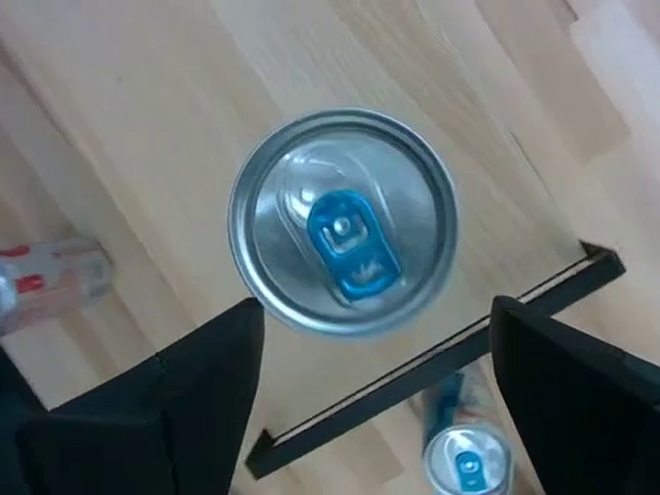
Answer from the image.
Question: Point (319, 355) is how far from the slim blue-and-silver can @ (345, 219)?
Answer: ~7.9 centimeters

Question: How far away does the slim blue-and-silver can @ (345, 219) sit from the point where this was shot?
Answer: ~22.7 centimeters

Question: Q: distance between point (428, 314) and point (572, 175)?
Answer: ~20.2 centimeters

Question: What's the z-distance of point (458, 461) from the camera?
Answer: ~25.1 centimeters

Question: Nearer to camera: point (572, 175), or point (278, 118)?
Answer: Point (278, 118)

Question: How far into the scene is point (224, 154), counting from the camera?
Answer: ~24.9 centimeters

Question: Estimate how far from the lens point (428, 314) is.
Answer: ~23.6 centimeters

